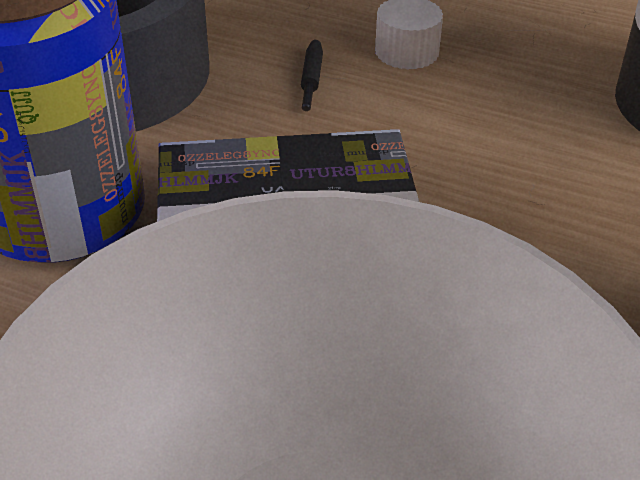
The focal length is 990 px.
distance from the point at 574,457 to the cap @ 408,33? No need to be exact.
9 inches
Is the point at 301,325 farther from the camera than the plug @ 311,72, or is it the other way around?
the plug @ 311,72
Next: depth of the cap @ 408,33 minus depth of the point at 633,364. No need to be exact.
8 inches
how far away is the point at 622,355 from the camera in this shot
No need to be exact.
10 inches
